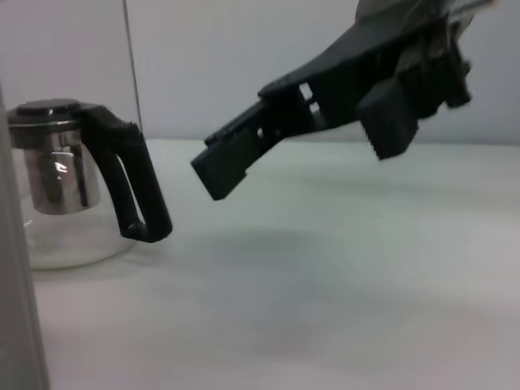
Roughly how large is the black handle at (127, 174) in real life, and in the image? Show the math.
Real size ≈ 10.9 cm
Endpoints: (99, 106), (155, 241)
Size in the image = sqrt((155 - 99)^2 + (241 - 106)^2) = 146 px
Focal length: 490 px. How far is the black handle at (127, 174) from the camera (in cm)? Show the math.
Distance = focal length * real size / size in the image = 490 * 10.9 / 146 = 36.6 cm
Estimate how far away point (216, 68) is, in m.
0.754
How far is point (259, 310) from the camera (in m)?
0.322
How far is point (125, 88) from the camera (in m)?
0.782
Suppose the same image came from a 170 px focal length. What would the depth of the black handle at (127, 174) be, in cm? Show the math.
Distance = focal length * real size / size in the image = 170 * 10.9 / 146 = 12.7 cm
